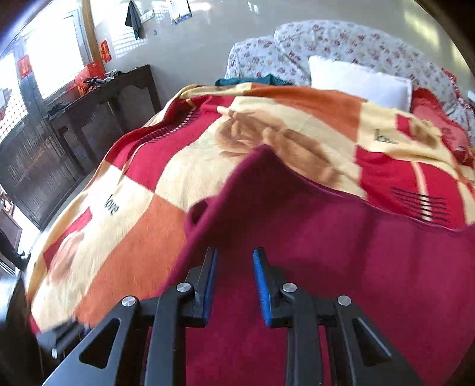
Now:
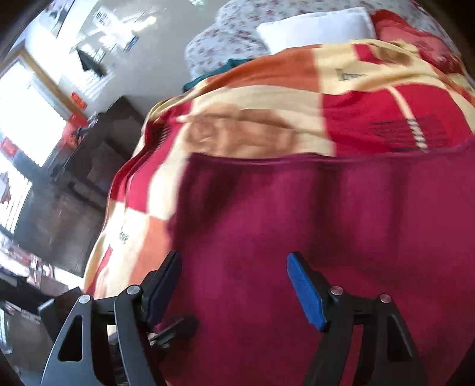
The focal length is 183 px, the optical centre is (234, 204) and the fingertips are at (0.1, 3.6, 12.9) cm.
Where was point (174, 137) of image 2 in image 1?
[206, 125]
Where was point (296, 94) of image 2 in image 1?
[337, 136]
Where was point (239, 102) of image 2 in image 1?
[286, 120]
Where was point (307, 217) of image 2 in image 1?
[348, 249]
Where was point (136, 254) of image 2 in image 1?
[124, 230]
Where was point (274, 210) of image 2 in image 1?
[322, 236]
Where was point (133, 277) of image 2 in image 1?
[114, 254]
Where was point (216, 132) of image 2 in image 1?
[258, 139]
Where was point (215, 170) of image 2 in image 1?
[278, 177]
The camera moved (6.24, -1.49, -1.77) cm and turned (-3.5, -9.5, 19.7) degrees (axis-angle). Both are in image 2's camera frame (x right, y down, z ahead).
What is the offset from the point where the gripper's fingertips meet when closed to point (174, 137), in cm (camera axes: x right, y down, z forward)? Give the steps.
In image 1: (206, 125)
Lens distortion: small
Without the rotation = (206, 125) rotated by (3.5, 9.5, -19.7) degrees = (209, 123)
Parallax in x = 209 - 174 = 35 px
Pixels from centre = 209 - 234 = -25 px
Depth = (focal length * move right - pixels from centre * move ahead) / parallax = (183 * 6.24 - (-25) * (-1.77)) / 35 = (1141.92 - 44.25) / 35 = 1097.67 / 35 = 31.4 cm
Right of the camera ≈ -11.2 cm
Down from the camera ≈ -12.6 cm
Offset = (right, down, depth) - fingertips = (-11.2, -12.6, 31.4) - (0.1, 3.6, 12.9) = (-11.3, -16.2, 18.5) cm
If I closed now, would that point be between the fingertips? no
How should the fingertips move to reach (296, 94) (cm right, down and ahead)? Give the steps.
In image 1: (337, 136)
Lens distortion: too large to triangulate
Depth ≈ 24.0 cm
Right of the camera ≈ 10.0 cm
Down from the camera ≈ -17.6 cm
Offset = (right, down, depth) - fingertips = (10.0, -17.6, 24.0) - (0.1, 3.6, 12.9) = (9.9, -21.2, 11.1) cm
If I closed now, would that point be between the fingertips? no
